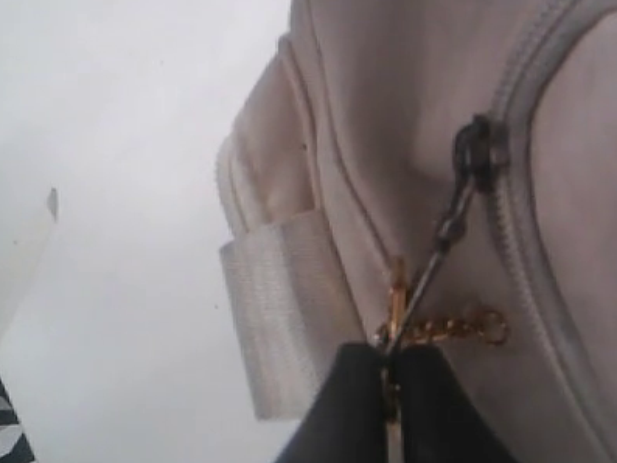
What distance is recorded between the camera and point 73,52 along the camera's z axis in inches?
14.54

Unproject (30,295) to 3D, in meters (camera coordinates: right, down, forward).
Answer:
(-0.129, 0.030, 0.374)

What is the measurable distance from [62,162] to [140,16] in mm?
77

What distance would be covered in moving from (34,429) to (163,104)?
161 mm

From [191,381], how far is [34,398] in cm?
8.4

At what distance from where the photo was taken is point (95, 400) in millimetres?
356

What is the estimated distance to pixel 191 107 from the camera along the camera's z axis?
34.0cm

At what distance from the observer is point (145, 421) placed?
34.5 centimetres

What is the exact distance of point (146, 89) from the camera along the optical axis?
351 millimetres

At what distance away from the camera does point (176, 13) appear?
346mm

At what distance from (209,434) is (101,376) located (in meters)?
0.060

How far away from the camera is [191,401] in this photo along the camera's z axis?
0.335m

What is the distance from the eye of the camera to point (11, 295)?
0.379 meters

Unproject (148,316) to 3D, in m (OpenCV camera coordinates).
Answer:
(-0.070, 0.037, 0.346)
